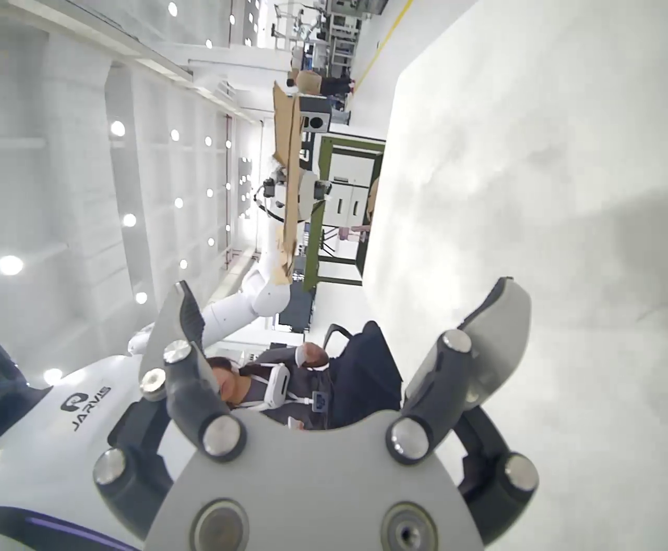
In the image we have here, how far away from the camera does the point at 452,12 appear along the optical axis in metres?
1.420

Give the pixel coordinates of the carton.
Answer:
(288,172)

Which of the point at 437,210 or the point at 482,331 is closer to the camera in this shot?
the point at 482,331

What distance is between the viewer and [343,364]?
86.7 centimetres

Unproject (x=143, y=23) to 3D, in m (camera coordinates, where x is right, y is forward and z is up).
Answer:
(-2.940, 3.593, 3.870)

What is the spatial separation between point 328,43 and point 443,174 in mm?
6016

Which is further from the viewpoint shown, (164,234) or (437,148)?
(164,234)

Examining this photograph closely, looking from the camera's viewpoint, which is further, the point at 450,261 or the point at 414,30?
the point at 414,30

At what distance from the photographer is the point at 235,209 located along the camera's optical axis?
7.169 m

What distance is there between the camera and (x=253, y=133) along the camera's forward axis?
22.079ft

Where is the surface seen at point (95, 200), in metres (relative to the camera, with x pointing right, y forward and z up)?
(-3.573, 3.659, 0.992)

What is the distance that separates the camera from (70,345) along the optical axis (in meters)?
3.408

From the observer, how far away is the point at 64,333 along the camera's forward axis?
131.60 inches

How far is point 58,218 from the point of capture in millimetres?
3167

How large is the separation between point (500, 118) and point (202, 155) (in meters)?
7.129

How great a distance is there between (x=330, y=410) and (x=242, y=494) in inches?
40.58

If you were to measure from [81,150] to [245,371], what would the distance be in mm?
4428

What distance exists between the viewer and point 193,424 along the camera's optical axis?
2.38 inches
